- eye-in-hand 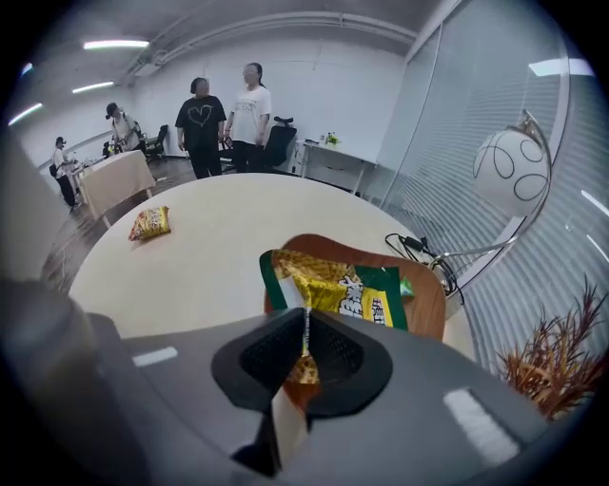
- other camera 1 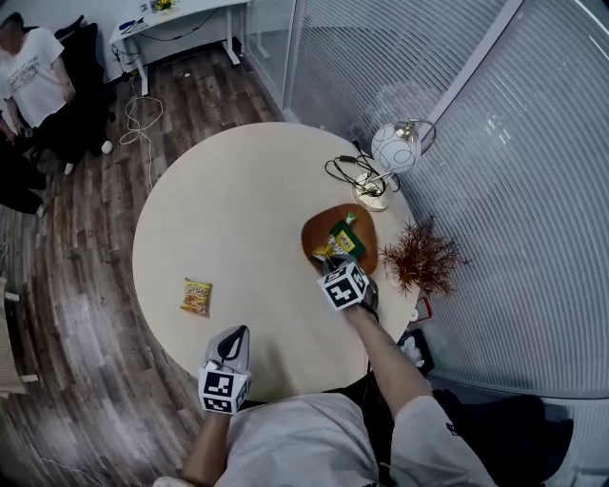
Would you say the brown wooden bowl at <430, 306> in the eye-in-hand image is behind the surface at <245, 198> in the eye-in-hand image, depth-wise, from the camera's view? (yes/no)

no

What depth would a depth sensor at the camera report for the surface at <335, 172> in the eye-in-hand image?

~2276 mm

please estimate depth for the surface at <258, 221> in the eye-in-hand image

~346 mm

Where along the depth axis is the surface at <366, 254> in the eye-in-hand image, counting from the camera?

~228 mm

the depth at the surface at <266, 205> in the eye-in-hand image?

~410 mm

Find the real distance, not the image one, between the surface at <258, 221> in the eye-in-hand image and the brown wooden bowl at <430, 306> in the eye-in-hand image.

~379 mm

